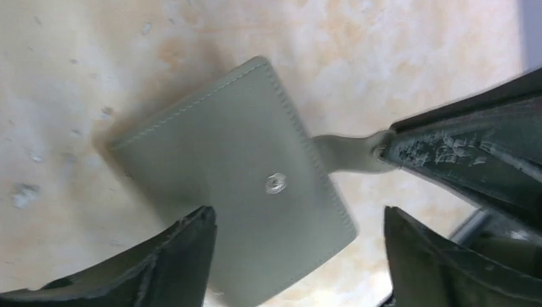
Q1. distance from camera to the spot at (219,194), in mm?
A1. 159 mm

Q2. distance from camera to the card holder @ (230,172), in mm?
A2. 159 mm

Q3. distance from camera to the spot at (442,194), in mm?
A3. 343 mm

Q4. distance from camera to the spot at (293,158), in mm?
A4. 165 mm

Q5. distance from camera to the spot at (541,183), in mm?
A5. 132 mm

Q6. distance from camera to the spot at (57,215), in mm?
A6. 147 mm

